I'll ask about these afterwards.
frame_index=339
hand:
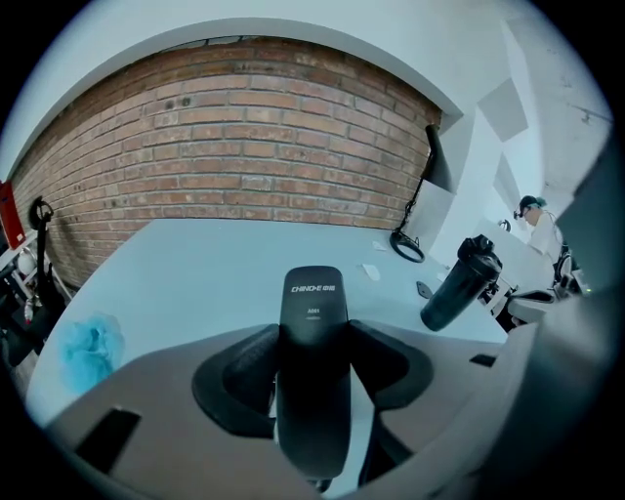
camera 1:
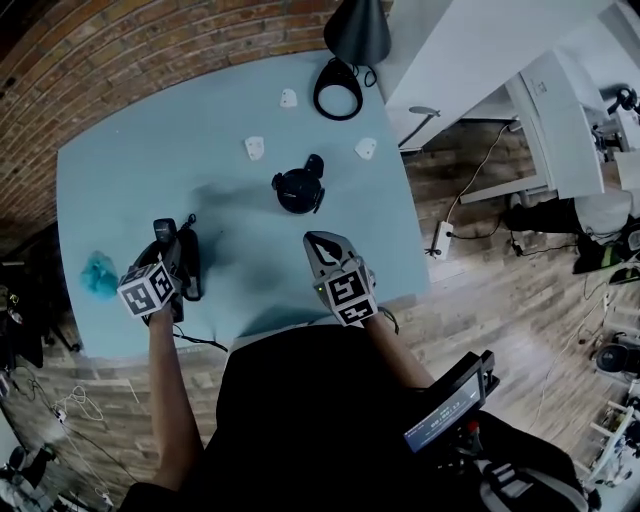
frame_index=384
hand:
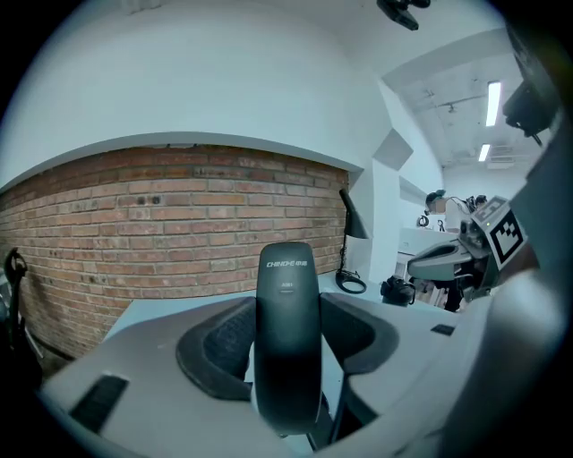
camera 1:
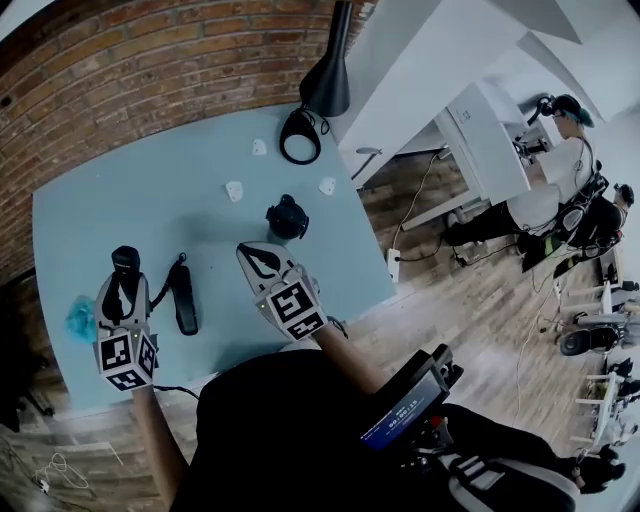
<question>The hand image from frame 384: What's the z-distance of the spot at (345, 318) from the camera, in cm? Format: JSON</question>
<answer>{"estimate_cm": 6}</answer>
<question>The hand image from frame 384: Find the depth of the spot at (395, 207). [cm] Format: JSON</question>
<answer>{"estimate_cm": 82}</answer>
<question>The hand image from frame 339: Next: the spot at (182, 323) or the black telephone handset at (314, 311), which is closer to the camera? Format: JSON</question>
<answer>{"estimate": "black telephone handset at (314, 311)"}</answer>
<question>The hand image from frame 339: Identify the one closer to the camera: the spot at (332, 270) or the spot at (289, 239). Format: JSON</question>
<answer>{"estimate": "spot at (332, 270)"}</answer>
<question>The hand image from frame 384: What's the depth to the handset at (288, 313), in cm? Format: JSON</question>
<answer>{"estimate_cm": 9}</answer>
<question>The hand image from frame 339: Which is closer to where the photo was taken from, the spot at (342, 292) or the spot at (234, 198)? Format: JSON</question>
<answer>{"estimate": "spot at (342, 292)"}</answer>
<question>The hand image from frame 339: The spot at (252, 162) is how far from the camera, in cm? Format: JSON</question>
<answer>{"estimate_cm": 45}</answer>
